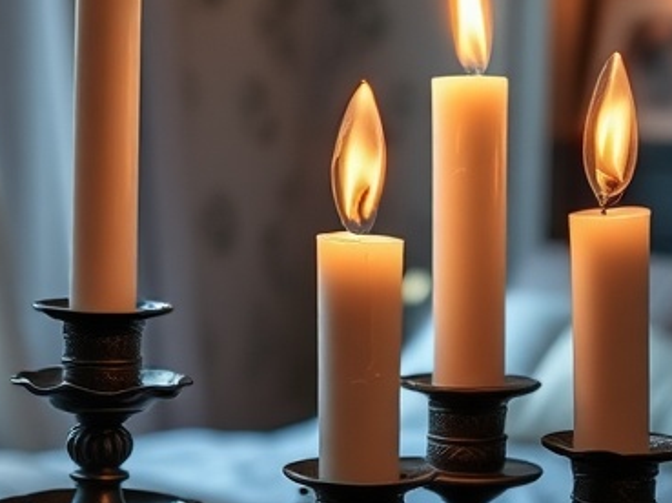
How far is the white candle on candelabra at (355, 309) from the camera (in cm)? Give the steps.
Edge pixels: (360, 86), (360, 486)
True size ≈ 17.6 cm
Size in pixels = 486 - 86 = 400 px
Focal length ≈ 1920 px
Distance = focal length × true size / size in pixels = 1920 × 17.6 / 400 = 84.5 cm
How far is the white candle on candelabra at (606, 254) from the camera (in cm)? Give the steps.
Edge pixels: (611, 55), (608, 453)
True size ≈ 17.8 cm
Size in pixels = √((611 - 608)² + (453 - 55)²) = 398 px
Distance = focal length × true size / size in pixels = 1920 × 17.8 / 398 = 85.9 cm
